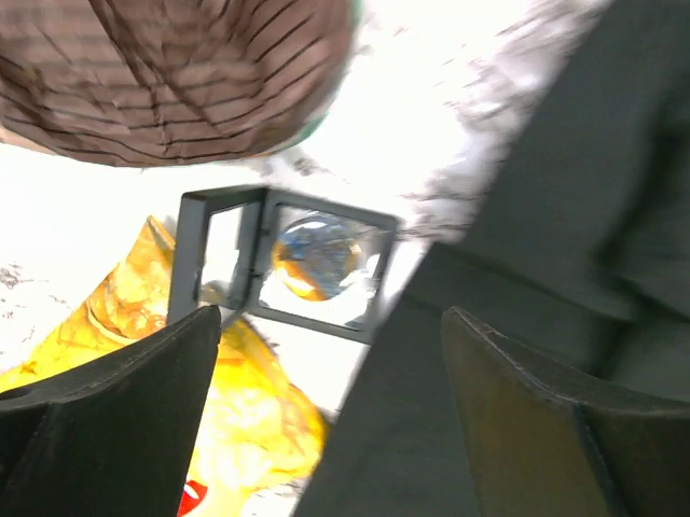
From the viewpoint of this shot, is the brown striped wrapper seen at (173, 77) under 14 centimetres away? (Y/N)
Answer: Y.
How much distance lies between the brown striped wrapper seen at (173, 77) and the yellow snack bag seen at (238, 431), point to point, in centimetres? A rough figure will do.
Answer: Around 17 centimetres.
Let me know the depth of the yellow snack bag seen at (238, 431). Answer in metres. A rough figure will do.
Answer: I'd estimate 0.21 metres.
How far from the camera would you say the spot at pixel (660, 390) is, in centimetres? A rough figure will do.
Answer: About 20 centimetres from the camera.
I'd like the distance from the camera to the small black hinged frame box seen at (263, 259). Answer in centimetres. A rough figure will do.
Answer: Approximately 22 centimetres.
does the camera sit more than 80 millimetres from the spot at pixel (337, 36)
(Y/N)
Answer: Y.
